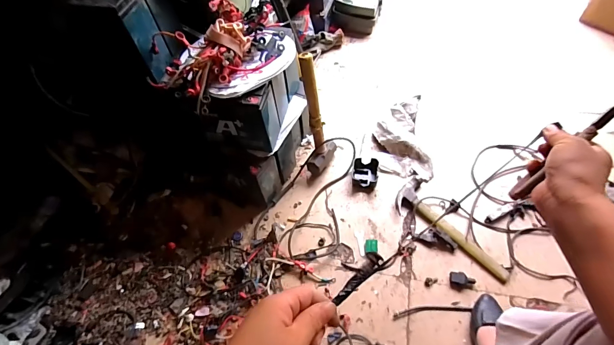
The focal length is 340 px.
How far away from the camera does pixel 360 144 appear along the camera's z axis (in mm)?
1029

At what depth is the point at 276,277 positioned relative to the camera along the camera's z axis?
819mm

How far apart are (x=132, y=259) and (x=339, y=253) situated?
0.533 meters

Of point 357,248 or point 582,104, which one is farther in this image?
point 582,104

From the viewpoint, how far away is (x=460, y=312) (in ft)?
2.492

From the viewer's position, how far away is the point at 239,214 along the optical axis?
91.9cm

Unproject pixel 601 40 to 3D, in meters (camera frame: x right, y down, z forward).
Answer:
(1.053, -0.474, 1.204)

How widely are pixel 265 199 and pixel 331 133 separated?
327 millimetres

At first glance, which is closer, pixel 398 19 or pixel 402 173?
pixel 402 173

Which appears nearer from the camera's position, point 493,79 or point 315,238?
point 315,238

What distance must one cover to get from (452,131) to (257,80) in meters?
0.679

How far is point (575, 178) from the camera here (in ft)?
1.109

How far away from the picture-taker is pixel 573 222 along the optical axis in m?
0.332

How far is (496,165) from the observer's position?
101.9 centimetres

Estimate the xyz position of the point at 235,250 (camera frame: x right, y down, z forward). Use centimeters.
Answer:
(-18.5, 20.2, 87.0)

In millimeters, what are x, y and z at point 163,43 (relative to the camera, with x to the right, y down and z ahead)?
(-310, -280, 727)

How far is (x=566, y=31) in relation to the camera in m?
1.255

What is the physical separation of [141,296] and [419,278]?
0.672 metres

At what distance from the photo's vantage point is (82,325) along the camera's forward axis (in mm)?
777

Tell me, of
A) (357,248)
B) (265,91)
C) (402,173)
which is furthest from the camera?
(402,173)

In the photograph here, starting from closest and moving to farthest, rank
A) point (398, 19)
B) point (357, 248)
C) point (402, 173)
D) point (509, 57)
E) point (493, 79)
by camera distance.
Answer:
1. point (357, 248)
2. point (402, 173)
3. point (493, 79)
4. point (509, 57)
5. point (398, 19)

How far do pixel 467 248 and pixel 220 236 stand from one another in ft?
2.055

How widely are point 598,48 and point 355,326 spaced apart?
1281 millimetres
